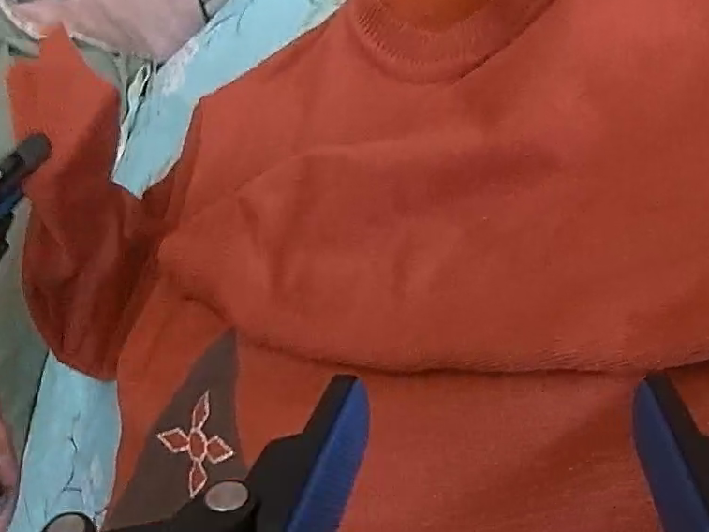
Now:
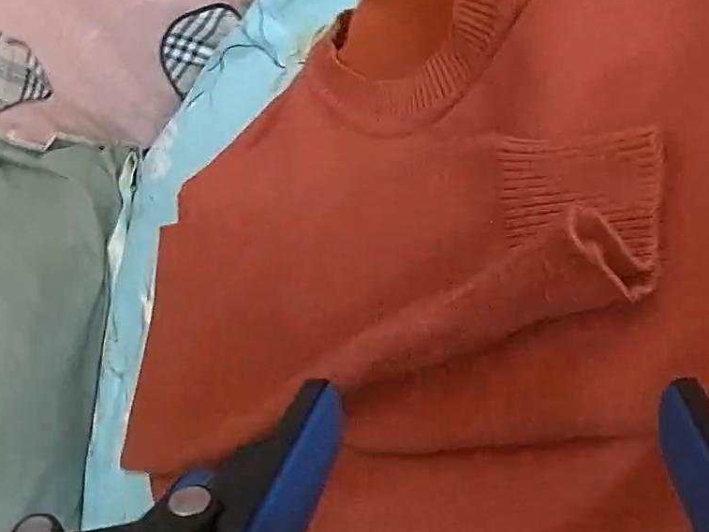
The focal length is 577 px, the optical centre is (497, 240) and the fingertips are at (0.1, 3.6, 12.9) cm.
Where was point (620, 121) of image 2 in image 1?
[641, 98]
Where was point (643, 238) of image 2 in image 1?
[645, 201]
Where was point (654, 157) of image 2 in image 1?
[667, 133]
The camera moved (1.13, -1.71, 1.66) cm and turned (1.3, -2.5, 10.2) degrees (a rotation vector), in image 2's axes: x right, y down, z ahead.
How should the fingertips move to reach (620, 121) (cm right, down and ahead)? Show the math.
Match in image 1: (641, 98)
Lens distortion: too large to triangulate
Depth by eye ≈ 18.5 cm
Right of the camera ≈ 4.1 cm
Down from the camera ≈ -3.9 cm
From the fingertips = (right, down, depth) − fingertips = (4.1, -3.9, 18.5) − (0.1, 3.6, 12.9) = (4.0, -7.5, 5.6) cm
Between the fingers? no
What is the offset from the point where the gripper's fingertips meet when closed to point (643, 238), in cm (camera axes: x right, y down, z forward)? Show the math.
Match in image 1: (645, 201)
Lens distortion: small
With the camera's turn undone = (645, 201) rotated by (-1.3, 2.5, -10.2) degrees = (664, 186)
Shift in y = 186 − 238 = -52 px
Pixels from centre = 186 − 240 = -54 px
Depth = (focal length × move down − pixels from centre × move ahead) / shift = (577 × (-1.71) − (-54) × 1.66) / (-52) = (-986.67 − (-89.64)) / (-52) = -897.03 / (-52) = 17.3 cm
Right of the camera ≈ 4.5 cm
Down from the camera ≈ -0.1 cm
From the fingertips = (right, down, depth) − fingertips = (4.5, -0.1, 17.3) − (0.1, 3.6, 12.9) = (4.4, -3.7, 4.4) cm
Between the fingers? no
